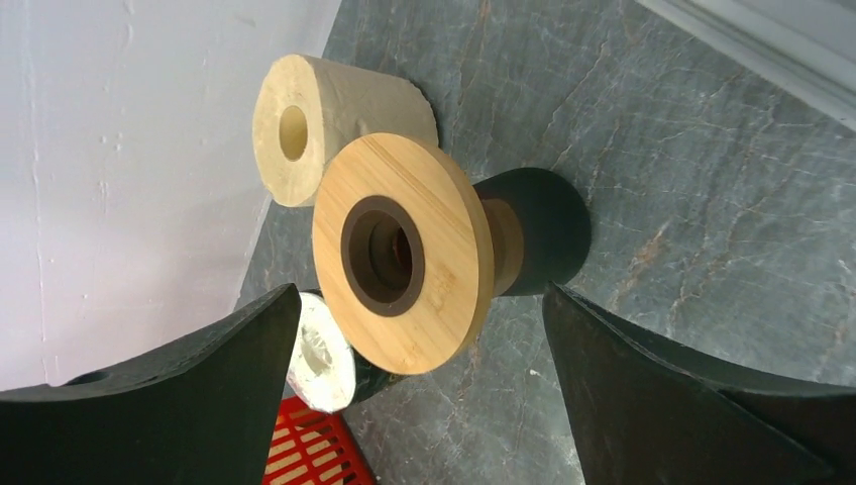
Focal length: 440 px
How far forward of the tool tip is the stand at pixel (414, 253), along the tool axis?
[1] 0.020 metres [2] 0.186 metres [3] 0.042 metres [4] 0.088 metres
3
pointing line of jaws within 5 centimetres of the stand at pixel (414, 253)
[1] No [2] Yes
2
